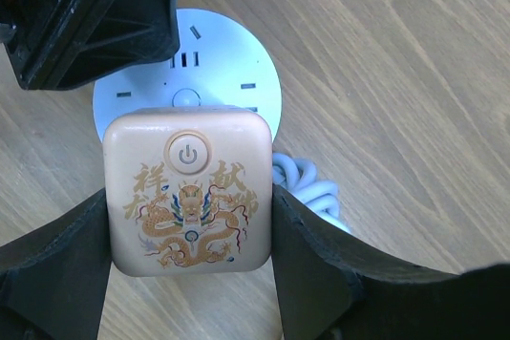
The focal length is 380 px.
Input: If the two objects were slid sideways until they lined up along the camera's line of sight, which would be blocked from view, the round white plastic socket disc or the power button at 188,153?
Output: the round white plastic socket disc
Input: With y measured upward from the image's bottom edge, which of the power button at 188,153 or the round white plastic socket disc comes first when sorting by y ascending?
Output: the power button
